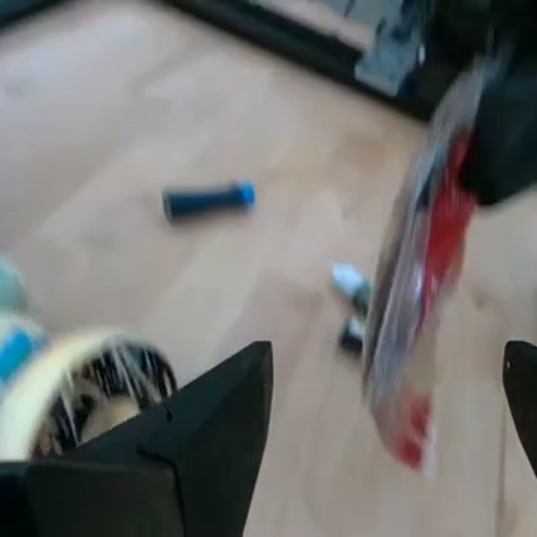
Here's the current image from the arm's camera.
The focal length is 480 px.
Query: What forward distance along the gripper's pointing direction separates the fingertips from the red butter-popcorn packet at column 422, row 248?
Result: 41mm
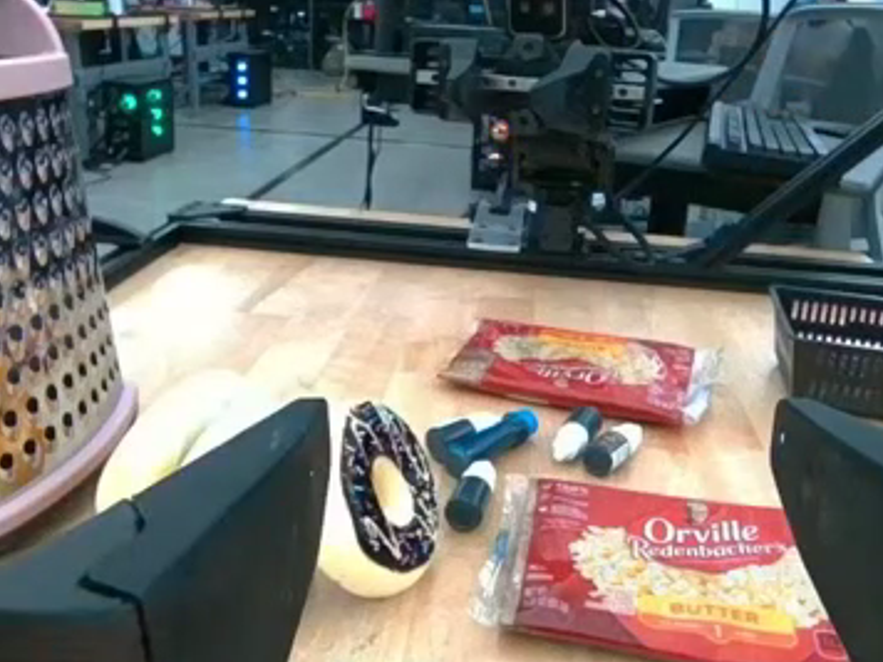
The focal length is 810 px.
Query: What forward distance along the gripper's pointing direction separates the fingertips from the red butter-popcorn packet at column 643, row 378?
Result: 381mm
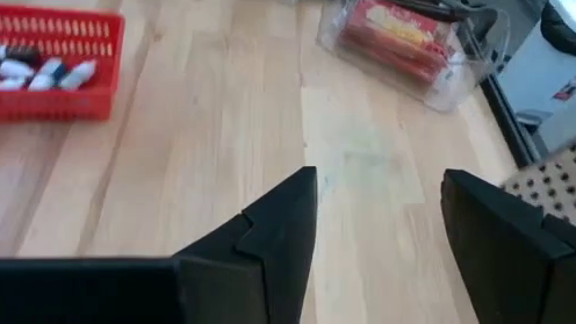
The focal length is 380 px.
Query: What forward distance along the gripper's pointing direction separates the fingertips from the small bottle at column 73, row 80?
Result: 271mm
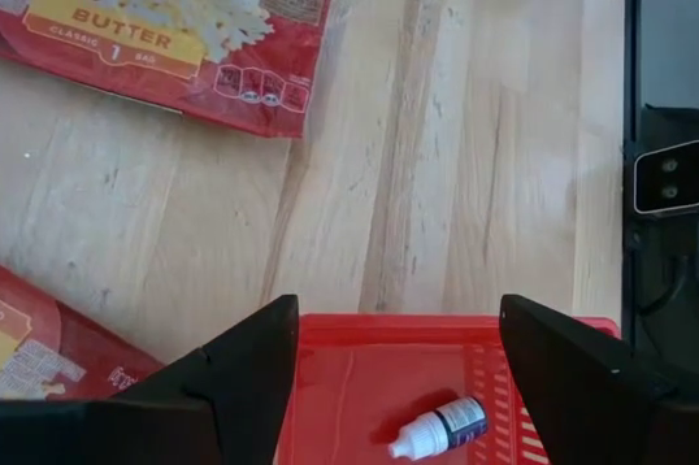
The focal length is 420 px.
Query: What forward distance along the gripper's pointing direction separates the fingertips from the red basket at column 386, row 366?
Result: 71mm
